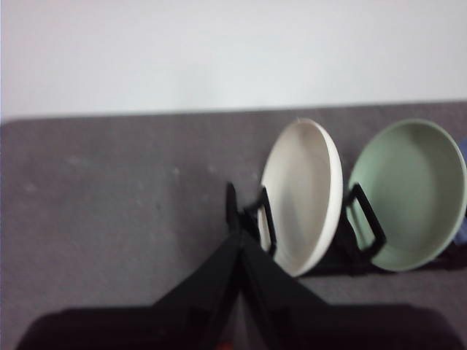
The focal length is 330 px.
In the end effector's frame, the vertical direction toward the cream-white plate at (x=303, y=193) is down.
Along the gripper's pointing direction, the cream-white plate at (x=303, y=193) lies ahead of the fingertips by 0.301 m.
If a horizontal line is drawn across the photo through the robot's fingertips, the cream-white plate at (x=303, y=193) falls above it.
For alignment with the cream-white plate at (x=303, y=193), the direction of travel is right.
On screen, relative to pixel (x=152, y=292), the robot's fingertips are higher.
